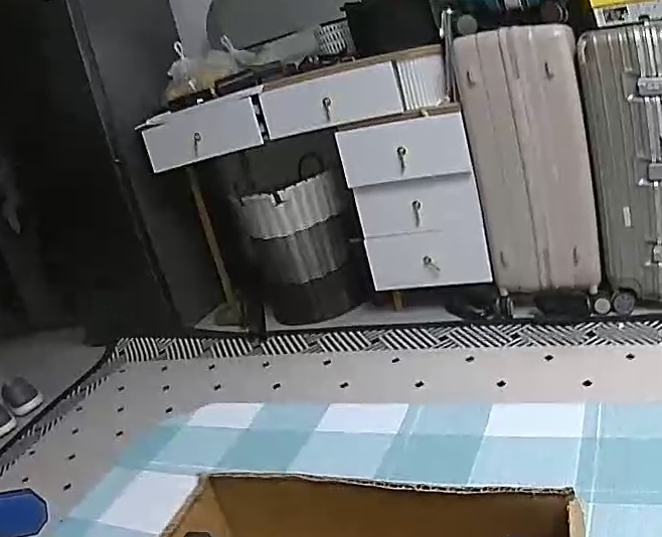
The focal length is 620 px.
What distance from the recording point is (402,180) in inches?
74.74

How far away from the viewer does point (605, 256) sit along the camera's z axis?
1.77 m

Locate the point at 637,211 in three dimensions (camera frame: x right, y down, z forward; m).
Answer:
(0.881, -0.199, 1.651)

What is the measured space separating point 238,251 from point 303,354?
63.8cm

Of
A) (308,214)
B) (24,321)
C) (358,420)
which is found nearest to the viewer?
(358,420)

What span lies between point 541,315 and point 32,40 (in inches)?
83.73

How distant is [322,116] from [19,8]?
1.36 meters

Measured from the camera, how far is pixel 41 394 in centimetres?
227.1

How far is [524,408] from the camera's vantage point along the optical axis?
49.2 cm

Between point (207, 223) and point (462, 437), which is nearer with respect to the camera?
point (462, 437)

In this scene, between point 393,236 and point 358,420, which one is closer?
point 358,420

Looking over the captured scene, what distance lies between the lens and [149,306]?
7.852ft

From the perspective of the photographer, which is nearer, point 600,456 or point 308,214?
point 600,456

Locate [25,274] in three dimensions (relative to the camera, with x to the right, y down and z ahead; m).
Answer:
(-1.432, -0.030, 2.677)

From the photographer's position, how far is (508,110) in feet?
5.56

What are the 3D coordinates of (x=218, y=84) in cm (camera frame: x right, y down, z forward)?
(-38.3, -64.4, 205.7)

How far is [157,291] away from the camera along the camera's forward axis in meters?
2.33

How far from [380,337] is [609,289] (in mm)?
747

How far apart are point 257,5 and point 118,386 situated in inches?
61.01

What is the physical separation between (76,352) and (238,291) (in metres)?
0.81

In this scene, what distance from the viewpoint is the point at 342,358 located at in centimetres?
190.8

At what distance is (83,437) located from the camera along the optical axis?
1.86m

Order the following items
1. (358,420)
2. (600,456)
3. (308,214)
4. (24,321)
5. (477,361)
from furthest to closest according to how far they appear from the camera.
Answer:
(24,321) > (308,214) > (477,361) > (358,420) > (600,456)
